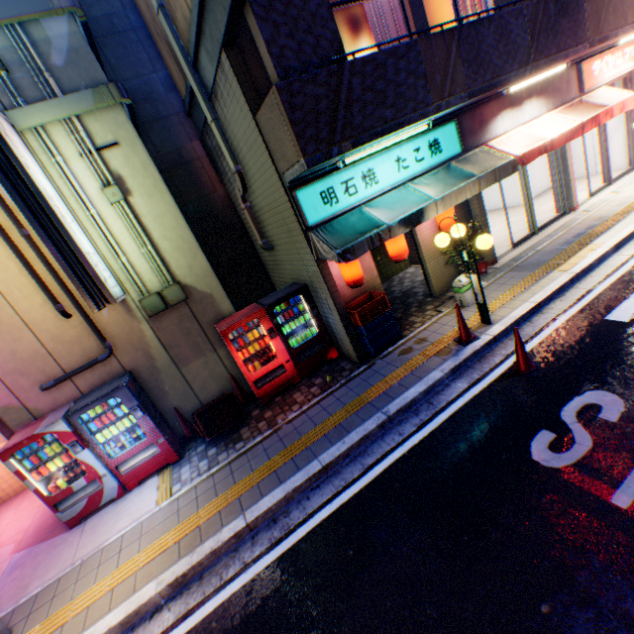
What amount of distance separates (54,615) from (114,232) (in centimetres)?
644

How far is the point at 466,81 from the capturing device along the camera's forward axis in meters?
6.04

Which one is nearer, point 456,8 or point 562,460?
point 562,460

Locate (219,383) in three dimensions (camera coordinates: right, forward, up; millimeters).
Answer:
(-2449, 7957, -1678)

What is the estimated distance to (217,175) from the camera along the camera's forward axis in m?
9.53

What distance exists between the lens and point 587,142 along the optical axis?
12.7m

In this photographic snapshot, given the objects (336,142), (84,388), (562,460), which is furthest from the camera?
(84,388)

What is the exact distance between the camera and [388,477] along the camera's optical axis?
15.3ft

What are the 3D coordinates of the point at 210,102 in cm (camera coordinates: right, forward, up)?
(-239, 712, 482)

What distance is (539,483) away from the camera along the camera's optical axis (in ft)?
12.3

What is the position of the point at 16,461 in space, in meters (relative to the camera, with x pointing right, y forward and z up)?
(-5.54, 5.84, -2.65)

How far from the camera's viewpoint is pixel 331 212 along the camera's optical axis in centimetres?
642

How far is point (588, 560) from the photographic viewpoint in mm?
2996

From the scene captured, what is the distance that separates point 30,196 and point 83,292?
1.55 meters

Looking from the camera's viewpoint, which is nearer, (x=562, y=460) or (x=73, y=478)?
(x=562, y=460)

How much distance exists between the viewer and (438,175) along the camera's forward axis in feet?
23.8

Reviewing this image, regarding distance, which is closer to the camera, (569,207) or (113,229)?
(113,229)

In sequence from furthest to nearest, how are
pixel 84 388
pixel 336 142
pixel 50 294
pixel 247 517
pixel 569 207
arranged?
pixel 569 207 > pixel 84 388 > pixel 50 294 > pixel 336 142 > pixel 247 517

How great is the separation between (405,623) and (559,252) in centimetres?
889

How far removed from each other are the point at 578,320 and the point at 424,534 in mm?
4975

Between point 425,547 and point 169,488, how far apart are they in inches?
192

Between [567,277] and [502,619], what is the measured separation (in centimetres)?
676

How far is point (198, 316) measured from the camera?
7.51m
